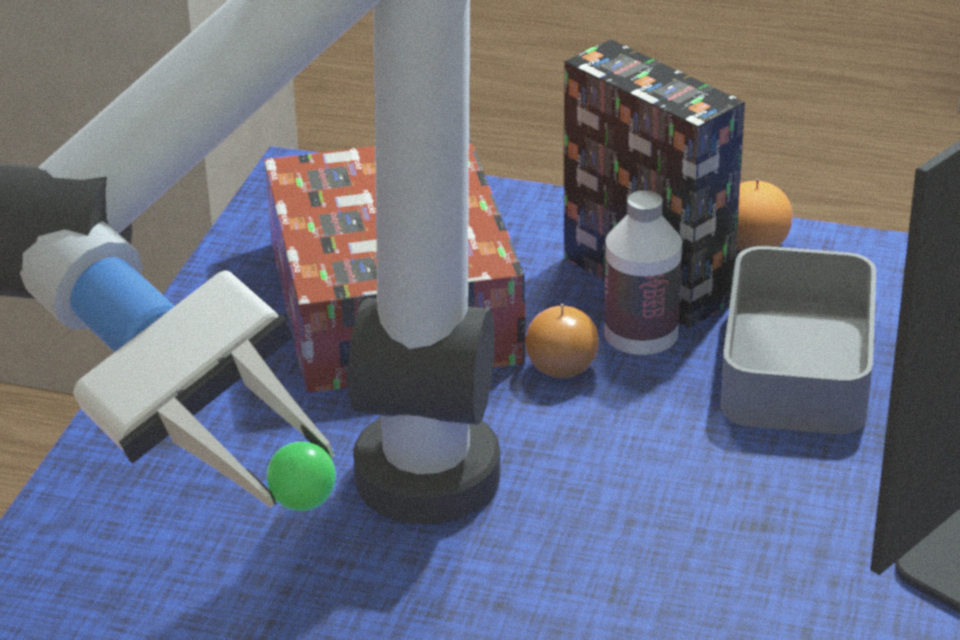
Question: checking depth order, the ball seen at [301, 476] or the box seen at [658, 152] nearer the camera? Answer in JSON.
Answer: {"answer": "ball"}

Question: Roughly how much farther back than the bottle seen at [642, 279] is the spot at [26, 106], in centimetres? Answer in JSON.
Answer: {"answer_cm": 126}

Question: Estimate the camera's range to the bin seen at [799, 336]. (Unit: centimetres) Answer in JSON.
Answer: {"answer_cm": 193}

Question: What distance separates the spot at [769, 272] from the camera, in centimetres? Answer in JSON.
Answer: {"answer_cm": 196}

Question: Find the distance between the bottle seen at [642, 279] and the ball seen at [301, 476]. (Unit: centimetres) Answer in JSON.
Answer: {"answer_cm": 62}

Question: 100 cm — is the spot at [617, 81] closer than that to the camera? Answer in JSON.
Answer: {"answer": false}

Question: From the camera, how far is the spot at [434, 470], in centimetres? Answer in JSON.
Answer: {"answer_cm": 173}

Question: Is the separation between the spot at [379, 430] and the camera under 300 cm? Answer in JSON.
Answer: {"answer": true}

